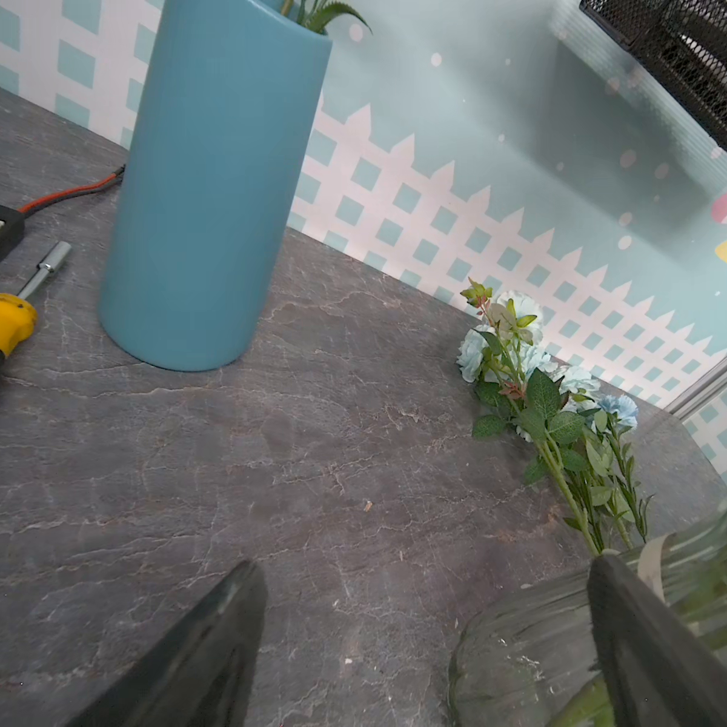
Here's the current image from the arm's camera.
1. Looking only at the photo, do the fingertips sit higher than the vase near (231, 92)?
No.
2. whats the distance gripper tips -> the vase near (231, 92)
Distance is 20.8 cm.
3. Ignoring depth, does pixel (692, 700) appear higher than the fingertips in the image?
No.
